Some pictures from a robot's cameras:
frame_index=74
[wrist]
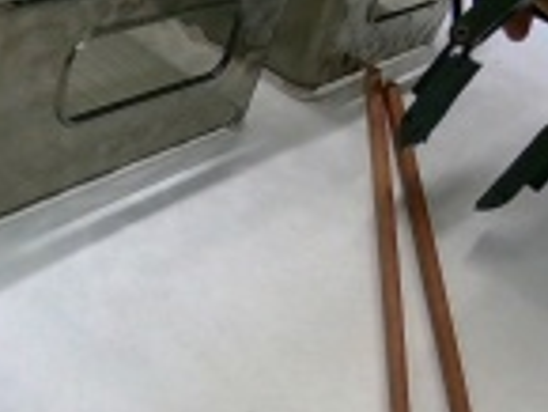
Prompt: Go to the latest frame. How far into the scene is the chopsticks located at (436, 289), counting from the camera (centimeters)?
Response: Roughly 29.3 centimeters from the viewpoint.

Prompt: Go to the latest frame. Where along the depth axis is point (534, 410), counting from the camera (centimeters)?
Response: Roughly 26.4 centimeters from the viewpoint.

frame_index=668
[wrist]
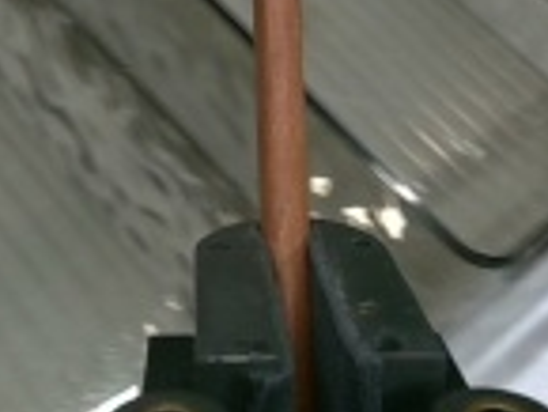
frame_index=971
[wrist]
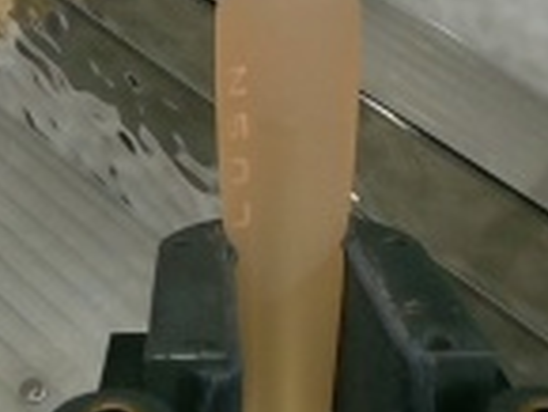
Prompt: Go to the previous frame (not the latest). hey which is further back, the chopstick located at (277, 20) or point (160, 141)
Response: Point (160, 141).

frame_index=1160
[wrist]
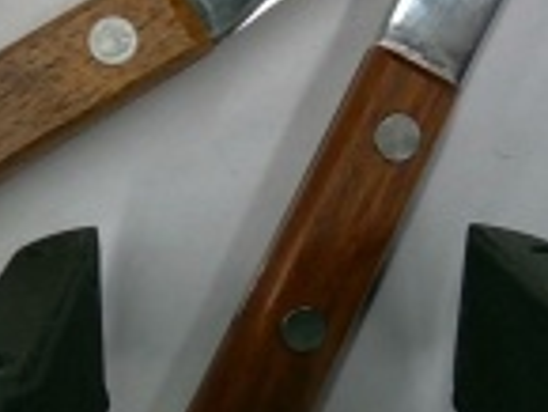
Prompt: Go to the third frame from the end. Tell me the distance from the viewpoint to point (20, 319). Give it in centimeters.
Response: 23.6 centimeters from the camera.

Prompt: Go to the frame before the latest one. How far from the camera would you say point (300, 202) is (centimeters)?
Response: Point (300, 202) sits about 8.7 centimeters away.

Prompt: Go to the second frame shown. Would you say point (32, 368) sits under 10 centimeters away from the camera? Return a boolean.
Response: False

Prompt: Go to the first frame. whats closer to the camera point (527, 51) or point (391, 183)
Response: Point (391, 183), by the look of it.

